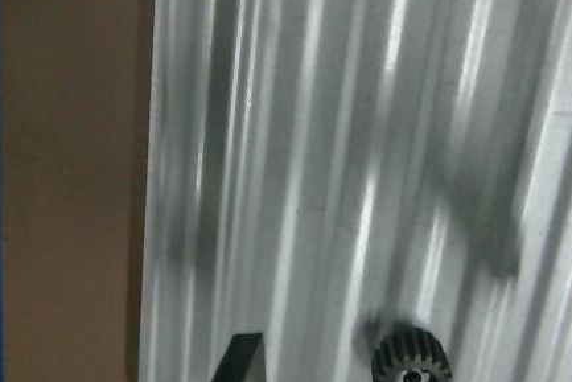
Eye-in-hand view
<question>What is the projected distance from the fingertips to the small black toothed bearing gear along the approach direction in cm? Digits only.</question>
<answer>1.1</answer>
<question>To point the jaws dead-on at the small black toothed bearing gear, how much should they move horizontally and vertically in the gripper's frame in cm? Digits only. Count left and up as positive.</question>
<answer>0.1, -1.1</answer>
